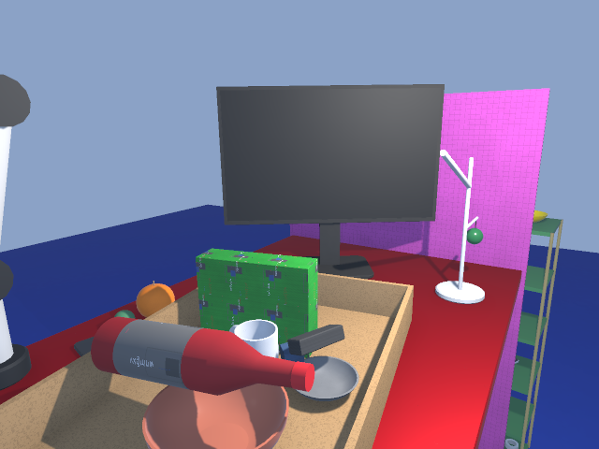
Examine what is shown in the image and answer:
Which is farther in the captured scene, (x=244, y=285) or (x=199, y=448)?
(x=244, y=285)

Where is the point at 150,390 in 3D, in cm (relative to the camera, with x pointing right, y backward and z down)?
(-22.5, -60.3, 25.0)

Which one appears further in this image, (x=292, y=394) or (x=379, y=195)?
(x=379, y=195)

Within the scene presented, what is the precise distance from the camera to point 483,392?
0.593 meters

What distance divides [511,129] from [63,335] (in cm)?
112.9

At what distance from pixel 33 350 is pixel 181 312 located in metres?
0.268

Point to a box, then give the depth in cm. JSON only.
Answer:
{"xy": [257, 291], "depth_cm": 68.1}

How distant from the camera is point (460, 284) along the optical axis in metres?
0.924

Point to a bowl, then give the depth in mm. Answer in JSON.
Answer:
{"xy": [330, 379], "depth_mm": 617}

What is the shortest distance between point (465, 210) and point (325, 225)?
14.32 inches

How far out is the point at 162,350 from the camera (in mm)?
493

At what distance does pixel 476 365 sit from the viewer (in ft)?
2.164

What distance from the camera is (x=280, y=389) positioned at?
20.49 inches

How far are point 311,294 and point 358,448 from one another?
279 millimetres

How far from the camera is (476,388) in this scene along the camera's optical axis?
60.1 centimetres

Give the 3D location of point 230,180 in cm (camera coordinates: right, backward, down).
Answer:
(-18.0, -104.5, -11.6)

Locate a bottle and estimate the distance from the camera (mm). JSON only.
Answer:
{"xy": [191, 357], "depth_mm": 474}

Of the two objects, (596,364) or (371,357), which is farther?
(596,364)

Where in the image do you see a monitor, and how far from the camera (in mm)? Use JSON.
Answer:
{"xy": [330, 158], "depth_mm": 1039}

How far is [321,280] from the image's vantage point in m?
0.865

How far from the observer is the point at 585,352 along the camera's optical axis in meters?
2.315
